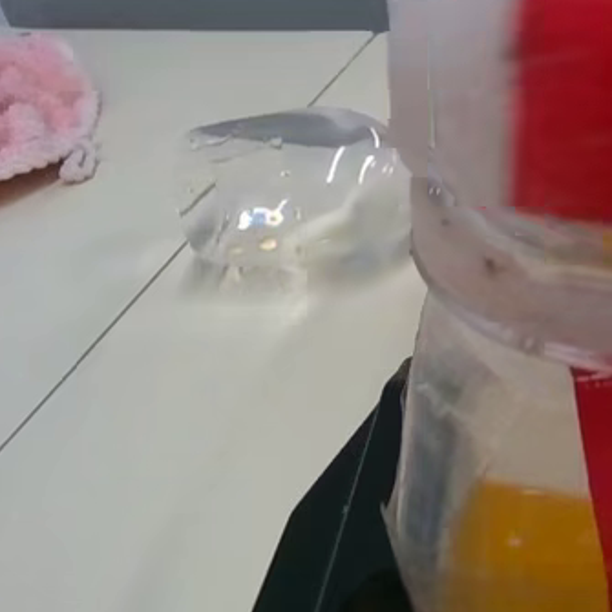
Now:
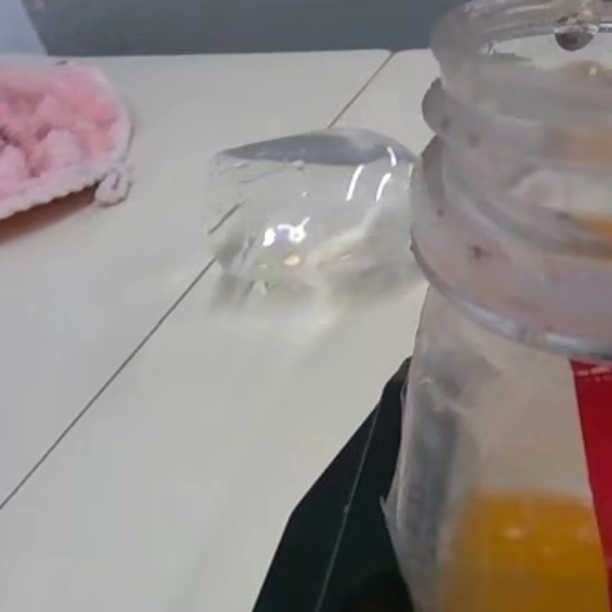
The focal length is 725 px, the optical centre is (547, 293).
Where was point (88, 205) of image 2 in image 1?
[52, 183]
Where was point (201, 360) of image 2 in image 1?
[172, 348]
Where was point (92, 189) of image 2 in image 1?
[56, 165]
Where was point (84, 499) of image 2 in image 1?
[45, 494]
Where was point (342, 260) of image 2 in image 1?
[321, 245]
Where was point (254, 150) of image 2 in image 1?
[229, 128]
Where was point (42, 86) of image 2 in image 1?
[4, 57]
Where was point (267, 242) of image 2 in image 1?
[242, 225]
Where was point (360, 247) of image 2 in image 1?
[340, 231]
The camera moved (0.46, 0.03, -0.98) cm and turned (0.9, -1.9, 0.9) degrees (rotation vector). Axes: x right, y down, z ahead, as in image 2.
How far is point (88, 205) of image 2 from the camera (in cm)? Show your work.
Match in image 1: (52, 183)
Lens distortion: too large to triangulate
Estimated depth ~ 42.5 cm
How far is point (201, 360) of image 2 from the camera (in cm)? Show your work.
Match in image 1: (172, 348)
Lens distortion: small
Without the rotation = (172, 348) rotated by (-0.9, 1.9, -0.9) degrees = (202, 364)
Disparity in y = 364 - 360 = 4 px, too small to triangulate
Estimated depth ~ 30.0 cm
